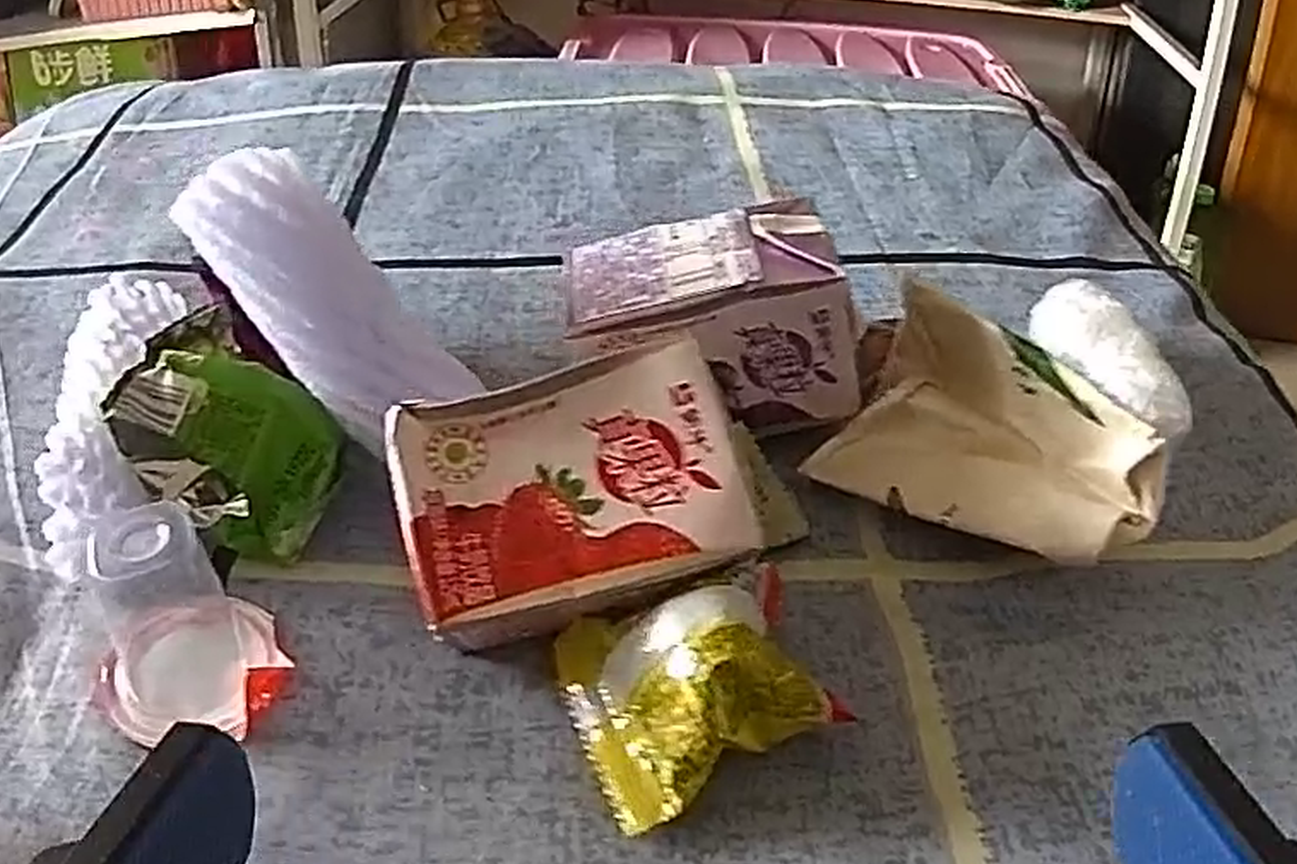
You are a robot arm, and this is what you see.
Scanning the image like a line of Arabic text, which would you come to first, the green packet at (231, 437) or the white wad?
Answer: the white wad
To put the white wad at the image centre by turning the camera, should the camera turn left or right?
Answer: right
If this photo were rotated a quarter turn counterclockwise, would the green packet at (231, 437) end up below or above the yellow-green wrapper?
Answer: below
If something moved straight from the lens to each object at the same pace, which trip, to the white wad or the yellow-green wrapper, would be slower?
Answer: the white wad
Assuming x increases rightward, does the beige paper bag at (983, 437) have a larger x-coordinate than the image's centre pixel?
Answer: yes
